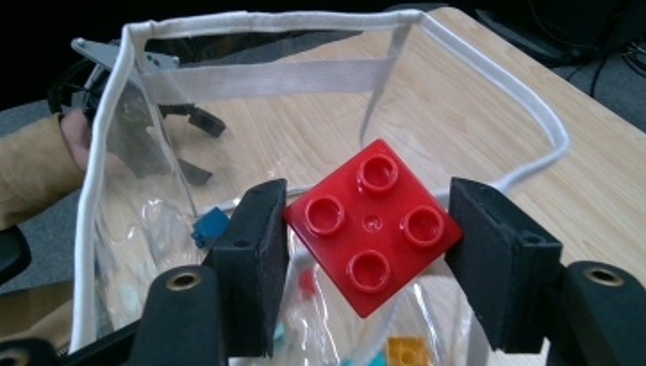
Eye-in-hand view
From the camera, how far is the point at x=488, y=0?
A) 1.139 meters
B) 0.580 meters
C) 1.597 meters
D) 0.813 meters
C)

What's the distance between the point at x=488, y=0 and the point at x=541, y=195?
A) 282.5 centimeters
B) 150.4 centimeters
B)

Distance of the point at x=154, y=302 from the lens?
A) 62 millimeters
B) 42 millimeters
A)

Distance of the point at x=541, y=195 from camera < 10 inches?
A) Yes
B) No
B)

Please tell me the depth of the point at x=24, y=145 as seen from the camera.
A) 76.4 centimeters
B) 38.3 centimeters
B)

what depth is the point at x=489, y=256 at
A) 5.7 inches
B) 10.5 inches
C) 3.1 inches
C)

